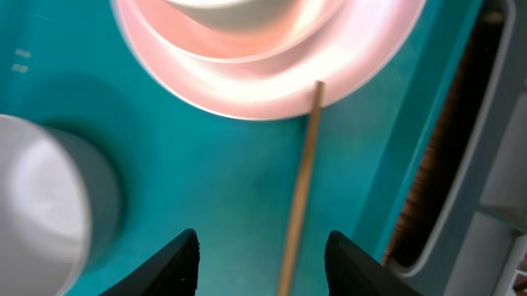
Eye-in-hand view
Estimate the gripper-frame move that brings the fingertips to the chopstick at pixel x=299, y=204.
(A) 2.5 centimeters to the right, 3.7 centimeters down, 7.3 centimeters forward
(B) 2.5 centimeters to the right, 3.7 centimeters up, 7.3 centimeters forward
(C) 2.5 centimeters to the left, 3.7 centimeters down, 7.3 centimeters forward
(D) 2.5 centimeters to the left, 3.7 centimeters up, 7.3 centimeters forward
A
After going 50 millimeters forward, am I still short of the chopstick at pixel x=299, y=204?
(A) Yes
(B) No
A
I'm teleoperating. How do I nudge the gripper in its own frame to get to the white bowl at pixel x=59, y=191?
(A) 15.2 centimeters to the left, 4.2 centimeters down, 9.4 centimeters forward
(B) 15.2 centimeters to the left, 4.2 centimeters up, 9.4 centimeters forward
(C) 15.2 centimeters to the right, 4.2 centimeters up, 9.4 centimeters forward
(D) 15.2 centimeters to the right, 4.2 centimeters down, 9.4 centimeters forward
A
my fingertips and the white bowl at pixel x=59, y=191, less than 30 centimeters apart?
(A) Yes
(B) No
A
